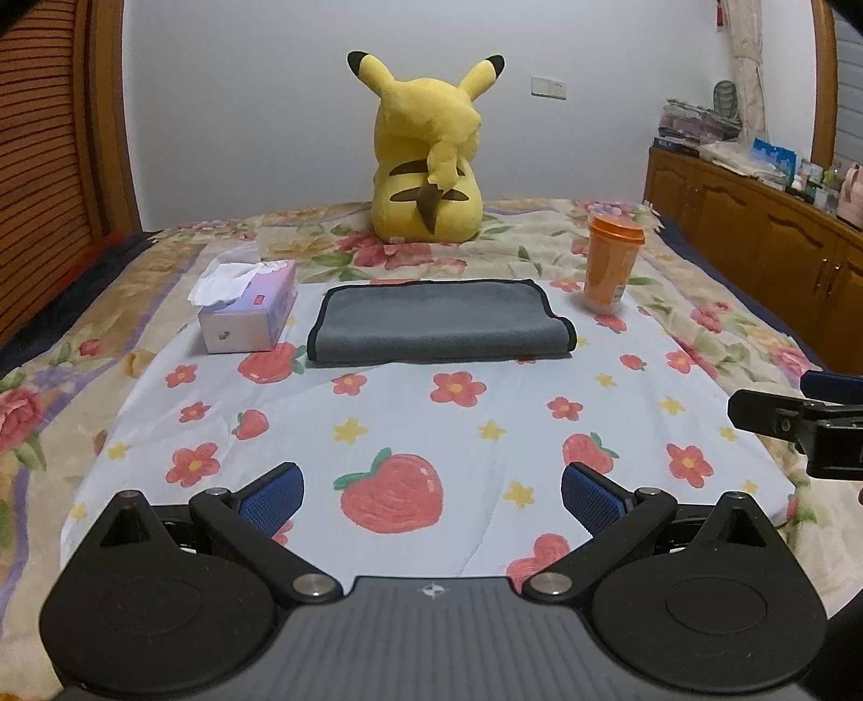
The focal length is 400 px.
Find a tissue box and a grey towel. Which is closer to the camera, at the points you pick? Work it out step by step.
Tissue box: pixel (248, 316), depth ≈ 41.1 cm
Grey towel: pixel (440, 322), depth ≈ 47.0 cm
Depths: 41.1 < 47.0
Closer to the camera: tissue box
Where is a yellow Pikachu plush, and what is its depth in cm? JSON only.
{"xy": [429, 157], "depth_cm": 67.6}
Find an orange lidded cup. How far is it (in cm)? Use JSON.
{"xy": [612, 265], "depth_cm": 49.6}
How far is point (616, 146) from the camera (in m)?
1.60
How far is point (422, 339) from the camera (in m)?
0.43
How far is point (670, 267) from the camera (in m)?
0.78
